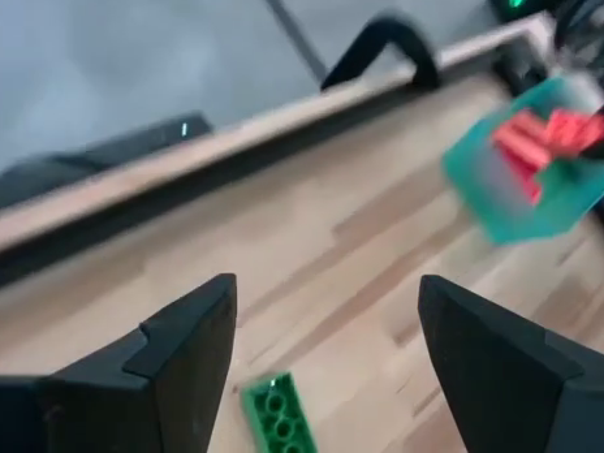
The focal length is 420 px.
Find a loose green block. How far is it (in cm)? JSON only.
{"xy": [280, 421], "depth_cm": 27.0}
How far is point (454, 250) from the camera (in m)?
0.400
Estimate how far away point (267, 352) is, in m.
0.302
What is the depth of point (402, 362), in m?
0.340
